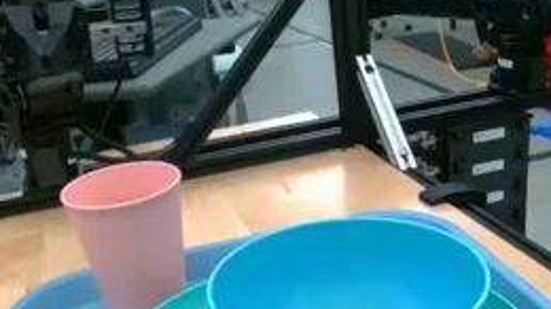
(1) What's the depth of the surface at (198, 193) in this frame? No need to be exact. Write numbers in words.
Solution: Seventy-five centimetres
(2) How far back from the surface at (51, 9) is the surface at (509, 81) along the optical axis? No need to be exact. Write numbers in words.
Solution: Thirty-two centimetres
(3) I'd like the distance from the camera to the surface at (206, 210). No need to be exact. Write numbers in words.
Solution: Seventy centimetres
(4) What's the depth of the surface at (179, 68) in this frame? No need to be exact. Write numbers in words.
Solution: One hundred nine centimetres
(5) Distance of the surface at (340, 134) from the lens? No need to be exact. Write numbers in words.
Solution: Eighty-four centimetres
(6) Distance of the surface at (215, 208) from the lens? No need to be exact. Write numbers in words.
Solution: Seventy-one centimetres
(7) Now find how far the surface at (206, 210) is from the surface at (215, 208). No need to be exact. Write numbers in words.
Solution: One centimetre
